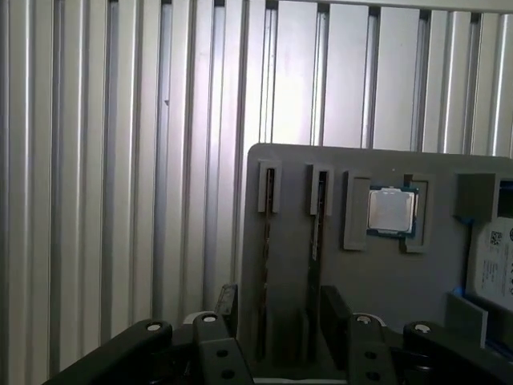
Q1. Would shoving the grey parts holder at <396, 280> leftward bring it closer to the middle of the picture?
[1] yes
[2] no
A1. 1

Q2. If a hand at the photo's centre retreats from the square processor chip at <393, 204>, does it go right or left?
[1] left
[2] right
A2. 1

